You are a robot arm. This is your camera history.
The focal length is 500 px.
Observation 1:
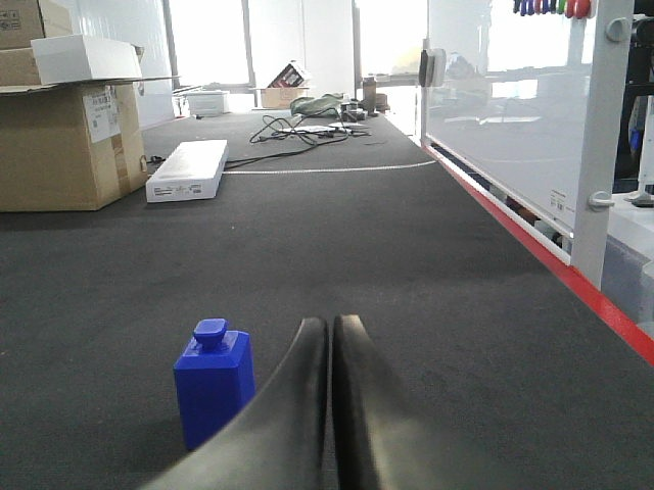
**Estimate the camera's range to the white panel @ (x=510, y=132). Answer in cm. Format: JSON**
{"value_cm": 92.4}

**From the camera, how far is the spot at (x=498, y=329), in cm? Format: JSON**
{"value_cm": 50.9}

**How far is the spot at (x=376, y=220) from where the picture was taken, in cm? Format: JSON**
{"value_cm": 87.9}

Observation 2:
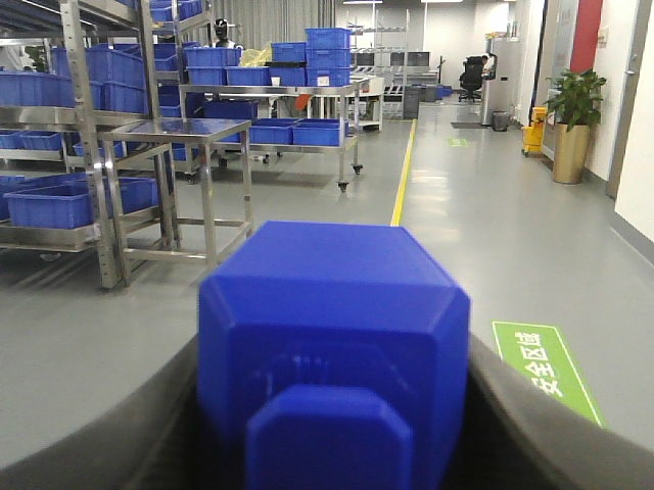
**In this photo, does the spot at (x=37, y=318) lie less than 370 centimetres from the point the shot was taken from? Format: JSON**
{"value": true}

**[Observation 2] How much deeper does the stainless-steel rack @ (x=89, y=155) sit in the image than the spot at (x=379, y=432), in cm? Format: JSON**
{"value_cm": 220.4}

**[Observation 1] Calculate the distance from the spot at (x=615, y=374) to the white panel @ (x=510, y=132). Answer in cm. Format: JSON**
{"value_cm": 58.5}

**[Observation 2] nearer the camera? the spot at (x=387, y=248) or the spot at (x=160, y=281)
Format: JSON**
{"value": "spot at (x=387, y=248)"}

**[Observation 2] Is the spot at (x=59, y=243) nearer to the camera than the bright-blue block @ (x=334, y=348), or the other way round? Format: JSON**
{"value": "bright-blue block @ (x=334, y=348)"}

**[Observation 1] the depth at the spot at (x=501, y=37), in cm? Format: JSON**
{"value_cm": 94.5}

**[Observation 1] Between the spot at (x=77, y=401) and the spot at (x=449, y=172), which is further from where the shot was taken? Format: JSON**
{"value": "spot at (x=449, y=172)"}

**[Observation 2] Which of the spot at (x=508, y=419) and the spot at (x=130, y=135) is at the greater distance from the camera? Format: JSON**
{"value": "spot at (x=130, y=135)"}

